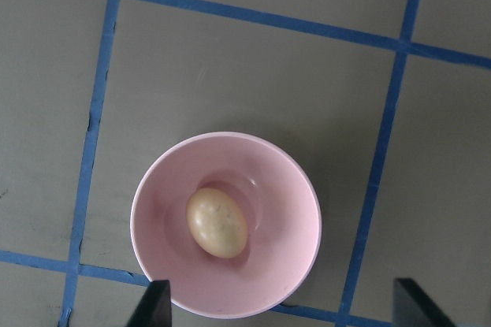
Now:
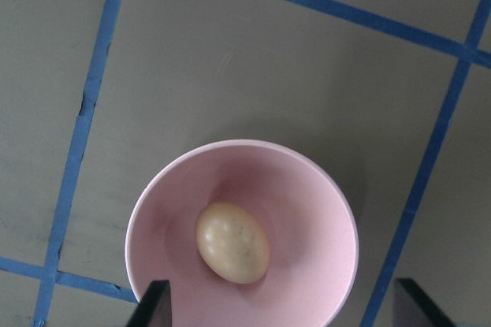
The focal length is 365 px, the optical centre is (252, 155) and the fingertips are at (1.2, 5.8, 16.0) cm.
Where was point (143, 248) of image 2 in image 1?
[146, 236]
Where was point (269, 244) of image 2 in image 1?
[247, 222]
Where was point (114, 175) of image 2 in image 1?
[120, 178]
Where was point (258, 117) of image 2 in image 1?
[233, 116]
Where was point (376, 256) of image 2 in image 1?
[350, 228]
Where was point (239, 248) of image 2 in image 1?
[222, 227]
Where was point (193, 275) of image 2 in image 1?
[190, 255]
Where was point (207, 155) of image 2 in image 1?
[189, 148]
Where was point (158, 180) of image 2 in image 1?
[149, 175]
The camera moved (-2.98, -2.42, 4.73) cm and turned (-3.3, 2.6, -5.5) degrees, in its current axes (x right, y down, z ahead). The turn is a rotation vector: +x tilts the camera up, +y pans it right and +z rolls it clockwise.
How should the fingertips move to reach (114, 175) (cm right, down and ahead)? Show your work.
Same point in image 1: (120, 178)
Lens distortion: small
Without the rotation = (120, 178) rotated by (3.3, -2.6, 5.5) degrees = (100, 143)
Parallax in y = 143 - 175 = -32 px
Pixels from centre = 143 - 155 = -12 px
Depth = (focal length * move down - pixels from centre * move ahead) / parallax = (365 * (-2.42) - (-12) * 4.73) / (-32) = (-883.3 - (-56.76)) / (-32) = -826.54 / (-32) = 25.8 cm
Right of the camera = (x - centre x) * depth / focal length = (114 - 252) * 25.8 / 365 = -9.8 cm
Down from the camera = (y - centre y) * depth / focal length = (175 - 155) * 25.8 / 365 = 1.4 cm
From the fingertips = (right, down, depth) - fingertips = (-9.8, 1.4, 25.8) - (1.2, 5.8, 16.0) = (-11.0, -4.4, 9.8) cm
Between the fingers? no
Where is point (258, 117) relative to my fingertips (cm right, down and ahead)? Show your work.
Same point in image 1: (233, 116)
Lens distortion: small
Without the rotation = (233, 116) rotated by (3.3, -2.6, 5.5) degrees = (221, 92)
Parallax in x = 221 - 258 = -37 px
Pixels from centre = 221 - 252 = -31 px
Depth = (focal length * move right - pixels from centre * move ahead) / parallax = (365 * (-2.98) - (-31) * 4.73) / (-37) = (-1087.7 - (-146.63)) / (-37) = -941.07 / (-37) = 25.4 cm
Right of the camera = (x - centre x) * depth / focal length = (258 - 252) * 25.4 / 365 = 0.4 cm
Down from the camera = (y - centre y) * depth / focal length = (117 - 155) * 25.4 / 365 = -2.6 cm
From the fingertips = (right, down, depth) - fingertips = (0.4, -2.6, 25.4) - (1.2, 5.8, 16.0) = (-0.8, -8.4, 9.4) cm
Between the fingers? no
